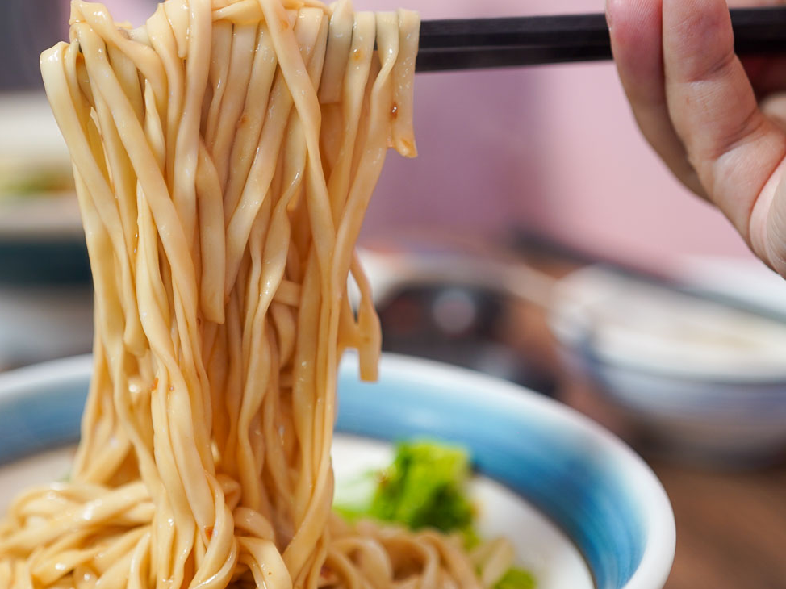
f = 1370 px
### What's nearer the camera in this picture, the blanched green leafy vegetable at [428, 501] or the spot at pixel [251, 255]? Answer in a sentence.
Checking the blanched green leafy vegetable at [428, 501] against the spot at pixel [251, 255], the one with less depth is the spot at pixel [251, 255].

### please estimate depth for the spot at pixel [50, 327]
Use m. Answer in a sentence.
The spot at pixel [50, 327] appears at a camera distance of 0.477 meters.

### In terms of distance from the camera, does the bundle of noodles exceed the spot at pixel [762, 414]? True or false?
false

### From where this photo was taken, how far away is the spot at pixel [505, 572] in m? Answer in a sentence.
The depth of the spot at pixel [505, 572] is 0.303 meters.

